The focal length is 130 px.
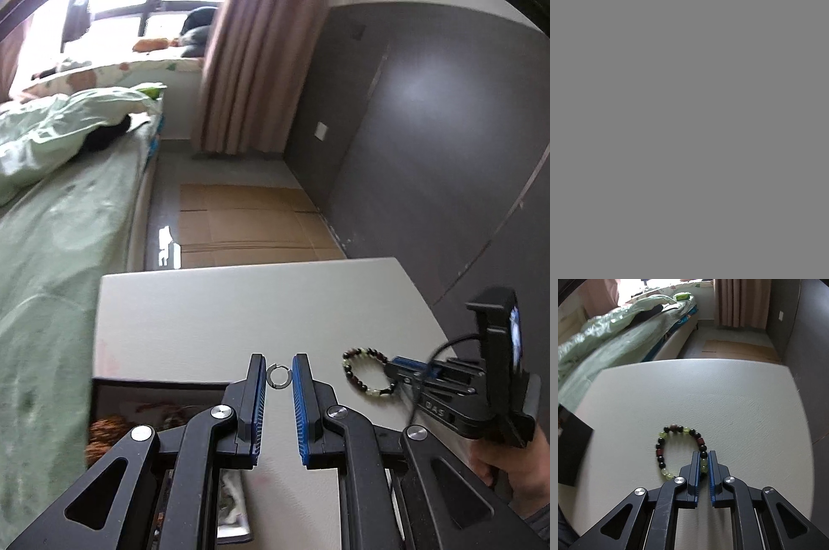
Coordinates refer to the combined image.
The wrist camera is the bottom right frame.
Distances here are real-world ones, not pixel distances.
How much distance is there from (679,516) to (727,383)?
0.17 meters

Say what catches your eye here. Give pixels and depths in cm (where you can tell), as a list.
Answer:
- counter (742, 404): 14.8 cm
- box (565, 446)

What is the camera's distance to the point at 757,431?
12.6cm

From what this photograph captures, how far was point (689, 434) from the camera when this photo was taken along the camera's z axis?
0.461 feet

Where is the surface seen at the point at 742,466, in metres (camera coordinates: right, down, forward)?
(0.047, 0.051, 0.111)

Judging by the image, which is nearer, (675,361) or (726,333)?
(675,361)

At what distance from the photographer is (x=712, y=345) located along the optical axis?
101.9 centimetres

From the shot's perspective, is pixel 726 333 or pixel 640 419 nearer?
pixel 640 419

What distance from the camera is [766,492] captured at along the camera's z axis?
0.192 ft

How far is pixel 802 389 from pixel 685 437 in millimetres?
744

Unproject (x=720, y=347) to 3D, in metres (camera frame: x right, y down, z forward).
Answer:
(0.220, -0.588, 0.993)

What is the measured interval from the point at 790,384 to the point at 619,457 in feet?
0.86

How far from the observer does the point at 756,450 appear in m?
0.12

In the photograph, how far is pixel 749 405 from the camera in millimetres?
145

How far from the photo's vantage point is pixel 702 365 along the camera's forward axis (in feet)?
0.65

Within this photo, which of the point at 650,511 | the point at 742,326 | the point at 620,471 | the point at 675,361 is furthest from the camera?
the point at 742,326

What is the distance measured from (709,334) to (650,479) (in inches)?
55.09

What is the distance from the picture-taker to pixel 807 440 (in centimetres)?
10.4
